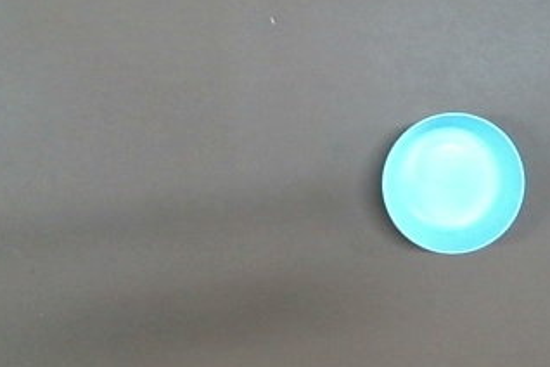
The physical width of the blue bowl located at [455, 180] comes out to 4.9 inches.
